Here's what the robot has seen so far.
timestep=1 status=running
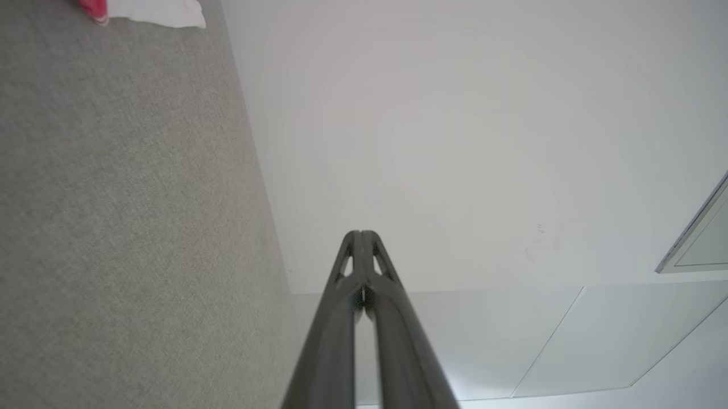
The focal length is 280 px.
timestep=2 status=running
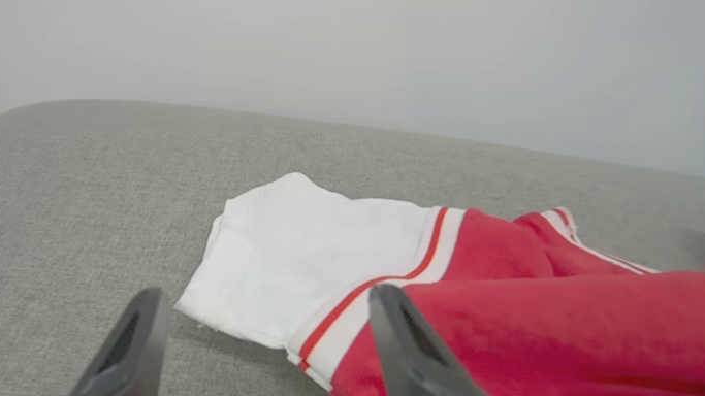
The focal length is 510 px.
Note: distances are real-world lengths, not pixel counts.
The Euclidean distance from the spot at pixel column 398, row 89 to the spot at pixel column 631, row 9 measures 9 inches.
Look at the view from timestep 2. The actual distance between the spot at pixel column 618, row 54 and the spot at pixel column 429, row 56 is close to 7 inches.
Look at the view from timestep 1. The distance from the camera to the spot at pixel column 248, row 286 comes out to 13 inches.
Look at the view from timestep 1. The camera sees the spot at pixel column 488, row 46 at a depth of 17 inches.
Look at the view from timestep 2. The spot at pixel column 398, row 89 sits 22 inches from the camera.
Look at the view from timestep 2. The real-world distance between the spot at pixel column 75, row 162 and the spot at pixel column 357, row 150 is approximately 8 inches.
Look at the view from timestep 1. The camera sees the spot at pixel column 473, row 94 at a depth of 18 inches.
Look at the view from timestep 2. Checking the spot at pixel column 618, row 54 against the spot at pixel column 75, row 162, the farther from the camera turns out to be the spot at pixel column 618, row 54.
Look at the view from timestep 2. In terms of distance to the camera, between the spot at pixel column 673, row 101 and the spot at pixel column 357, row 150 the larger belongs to the spot at pixel column 673, row 101.
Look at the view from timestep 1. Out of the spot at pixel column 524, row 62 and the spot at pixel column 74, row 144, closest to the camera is the spot at pixel column 74, row 144.
